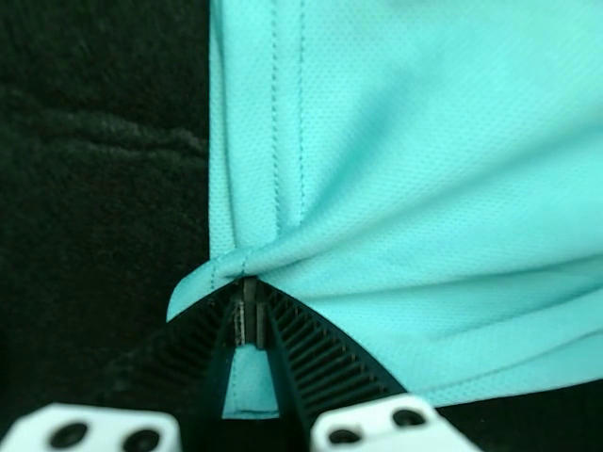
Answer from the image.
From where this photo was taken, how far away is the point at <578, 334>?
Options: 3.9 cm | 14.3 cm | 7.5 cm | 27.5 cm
14.3 cm

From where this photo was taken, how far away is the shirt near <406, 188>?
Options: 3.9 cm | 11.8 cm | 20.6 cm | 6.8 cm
11.8 cm

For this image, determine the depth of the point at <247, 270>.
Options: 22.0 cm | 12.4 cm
12.4 cm

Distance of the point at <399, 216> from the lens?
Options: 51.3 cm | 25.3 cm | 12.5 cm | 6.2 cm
12.5 cm

